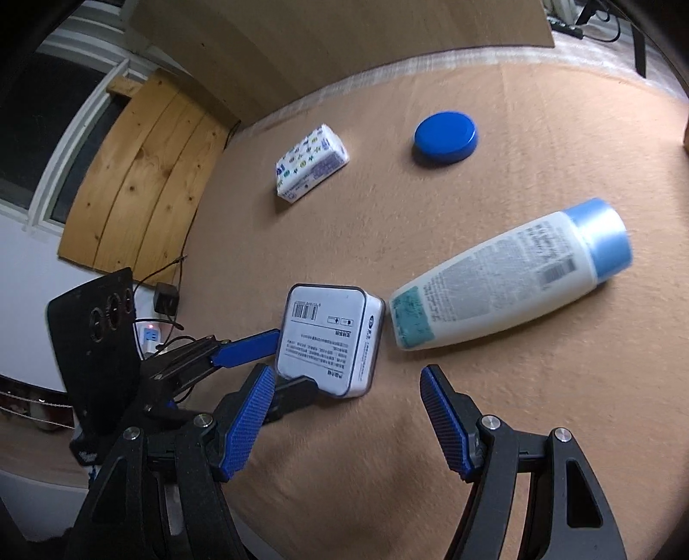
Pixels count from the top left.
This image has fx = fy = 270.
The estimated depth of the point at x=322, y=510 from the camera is 16 cm.
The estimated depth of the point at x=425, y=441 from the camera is 14 cm.
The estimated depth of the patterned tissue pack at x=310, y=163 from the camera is 22 cm.
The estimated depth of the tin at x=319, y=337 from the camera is 16 cm.
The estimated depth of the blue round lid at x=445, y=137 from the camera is 16 cm.
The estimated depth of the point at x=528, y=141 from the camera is 13 cm.
